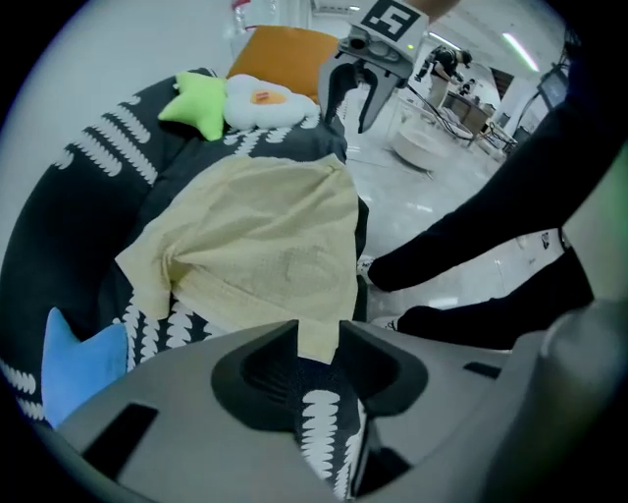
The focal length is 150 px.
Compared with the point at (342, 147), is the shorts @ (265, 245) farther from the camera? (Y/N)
N.
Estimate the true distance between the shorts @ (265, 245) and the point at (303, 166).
15.9 cm.
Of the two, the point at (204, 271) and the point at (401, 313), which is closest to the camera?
The point at (204, 271).
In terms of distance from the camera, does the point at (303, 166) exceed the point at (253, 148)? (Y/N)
N.
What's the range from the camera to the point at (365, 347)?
6.3 cm.
